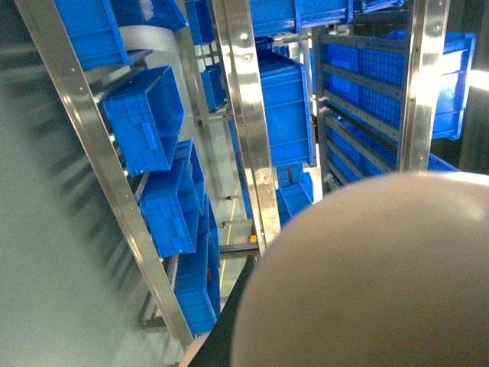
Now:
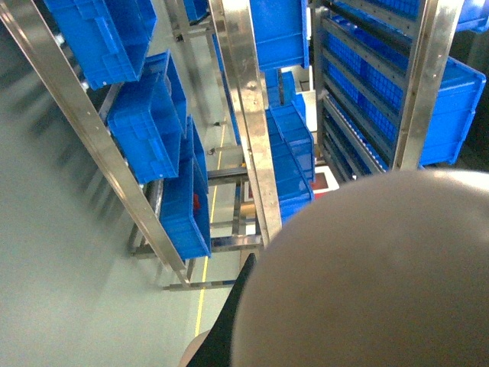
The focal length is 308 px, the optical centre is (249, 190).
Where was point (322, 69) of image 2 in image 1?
[327, 156]
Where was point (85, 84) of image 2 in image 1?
[126, 172]
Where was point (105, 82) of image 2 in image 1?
[142, 171]
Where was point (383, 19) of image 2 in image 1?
[375, 125]
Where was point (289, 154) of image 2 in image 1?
hidden
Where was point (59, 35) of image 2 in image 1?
[112, 135]
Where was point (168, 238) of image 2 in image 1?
[181, 310]
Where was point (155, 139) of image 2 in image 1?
[179, 218]
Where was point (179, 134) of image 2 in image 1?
[198, 211]
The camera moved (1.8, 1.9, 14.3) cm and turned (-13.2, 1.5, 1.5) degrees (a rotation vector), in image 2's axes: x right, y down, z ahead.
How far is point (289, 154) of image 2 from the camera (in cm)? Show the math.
Match in image 1: hidden, so can't triangulate
Estimated depth ≈ 155.2 cm
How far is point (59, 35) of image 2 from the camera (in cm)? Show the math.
Match in image 1: (112, 135)
Lens distortion: small
Without the rotation = (112, 135) rotated by (13.2, -1.5, -1.5) degrees = (90, 60)
Disparity in x = 90 - 59 = 31 px
Pixels from centre = 90 - 249 = -159 px
Depth = (focal length * move right - pixels from centre * move ahead) / disparity = (308 * 1.8 - (-159) * 14.3) / 31 = (554.4 - (-2273.7)) / 31 = 2828.1 / 31 = 91.2 cm
